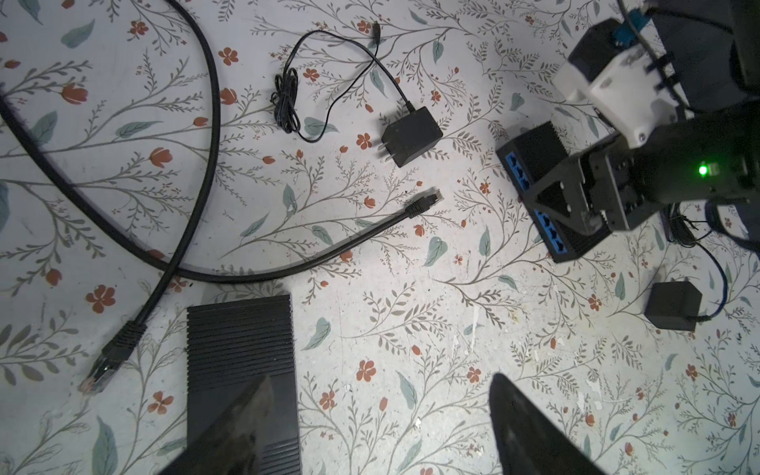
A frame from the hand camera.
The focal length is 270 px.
Q: How long is the plug at (x=413, y=134) please in millimeters?
A: 55 mm
Q: Jaw opening for the plug at (x=413, y=134) in millimeters?
A: 38 mm
Q: Which of these is closer to the viewer: the long ribbed black box at (x=238, y=333) or the plug at (x=413, y=134)?
A: the long ribbed black box
Q: Report the point-to-point distance between the long ribbed black box at (x=238, y=333) and the plug at (x=413, y=134). Measure in millimeters.
A: 214 mm
